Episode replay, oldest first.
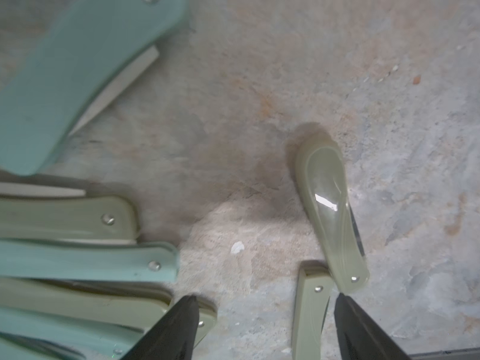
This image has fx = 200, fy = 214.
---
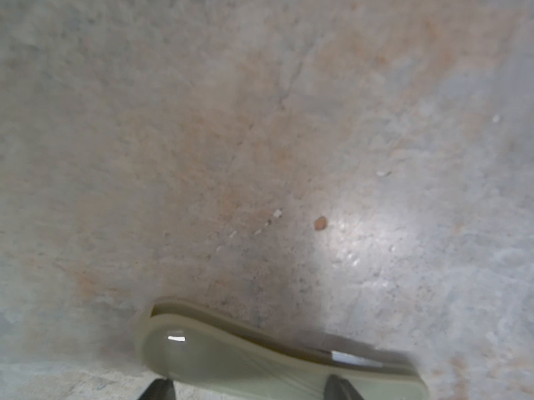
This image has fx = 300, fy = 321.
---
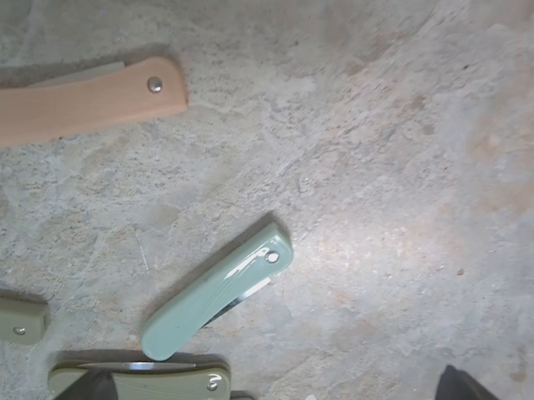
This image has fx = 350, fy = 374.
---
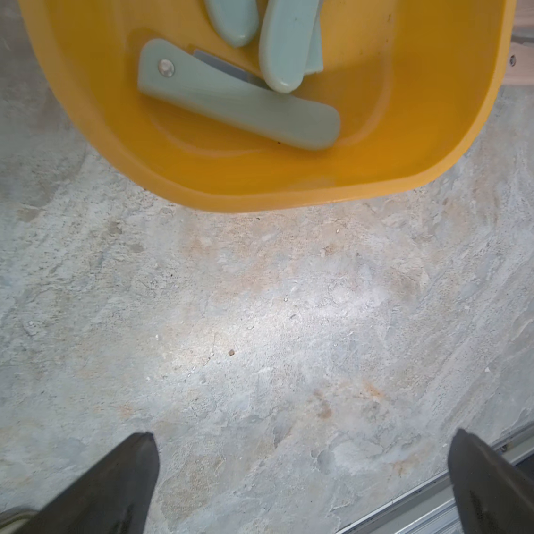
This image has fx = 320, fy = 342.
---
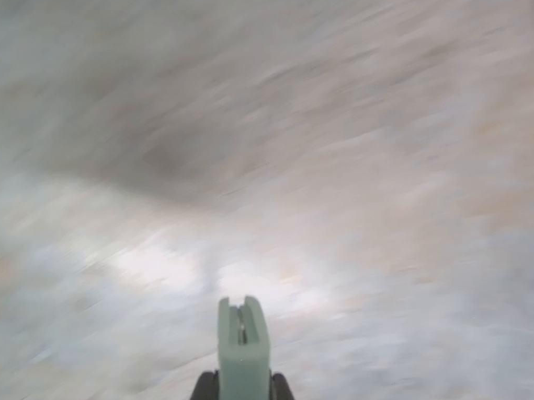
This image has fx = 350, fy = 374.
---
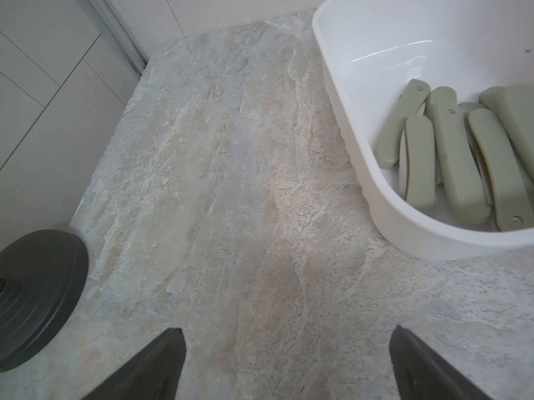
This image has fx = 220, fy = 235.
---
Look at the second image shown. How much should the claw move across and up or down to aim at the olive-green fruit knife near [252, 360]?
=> Left: 0.000 m / up: 0.012 m
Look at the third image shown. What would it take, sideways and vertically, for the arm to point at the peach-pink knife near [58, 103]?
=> Left: 0.087 m / up: 0.052 m
